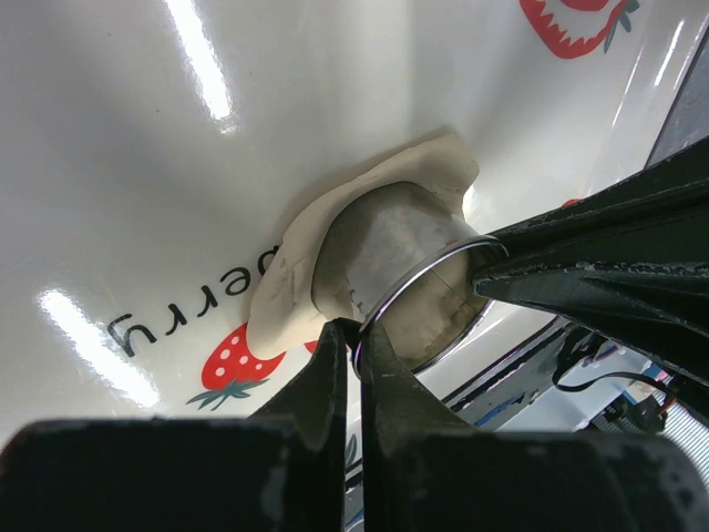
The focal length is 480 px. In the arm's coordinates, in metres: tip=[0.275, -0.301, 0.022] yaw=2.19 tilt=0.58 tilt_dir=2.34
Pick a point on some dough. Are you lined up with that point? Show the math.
Dough: at (289, 266)
Where the gripper would land: (323, 287)
Gap right in the image ≈ -0.013 m
Gap up in the image ≈ 0.021 m
Image right, in the arm's axes = (cos(yaw), sin(yaw)) = (cos(2.19), sin(2.19)) = (-0.580, 0.814)
Image up, in the arm's axes = (-sin(yaw), cos(yaw)) = (-0.814, -0.580)
Move = gap right × image right + gap up × image up = -0.013 × (-0.580, 0.814) + 0.021 × (-0.814, -0.580) = (-0.010, -0.023) m
Target = tip + move = (0.275, -0.301) + (-0.010, -0.023) = (0.265, -0.324) m
Length of the move = √((-0.010)² + (-0.023)²) = 0.025 m
Lined up (within 0.02 m)? 0.025 ≥ 0.02, so no
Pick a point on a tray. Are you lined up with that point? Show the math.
Tray: at (51, 133)
Where the gripper would land: (323, 287)
Gap right in the image ≈ -0.054 m
Gap up in the image ≈ 0.076 m
Image right, in the arm's axes = (cos(yaw), sin(yaw)) = (cos(2.19), sin(2.19)) = (-0.580, 0.814)
Image up, in the arm's axes = (-sin(yaw), cos(yaw)) = (-0.814, -0.580)
Move = gap right × image right + gap up × image up = -0.054 × (-0.580, 0.814) + 0.076 × (-0.814, -0.580) = (-0.031, -0.088) m
Target = tip + move = (0.275, -0.301) + (-0.031, -0.088) = (0.244, -0.389) m
Length of the move = √((-0.031)² + (-0.088)²) = 0.093 m
Lined up (within 0.02 m)? 0.093 ≥ 0.02, so no
